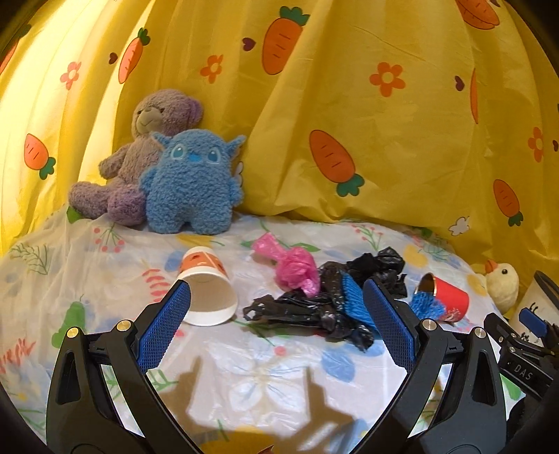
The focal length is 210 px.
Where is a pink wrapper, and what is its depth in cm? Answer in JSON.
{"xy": [296, 270], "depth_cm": 26.0}
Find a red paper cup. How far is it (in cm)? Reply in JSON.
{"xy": [432, 286], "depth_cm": 24.4}
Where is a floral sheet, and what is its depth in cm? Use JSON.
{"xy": [243, 388], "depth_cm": 14.6}
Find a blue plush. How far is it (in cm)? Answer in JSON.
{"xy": [191, 185], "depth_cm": 33.9}
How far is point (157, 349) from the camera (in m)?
0.07
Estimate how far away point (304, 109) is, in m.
0.35
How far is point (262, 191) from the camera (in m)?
0.40
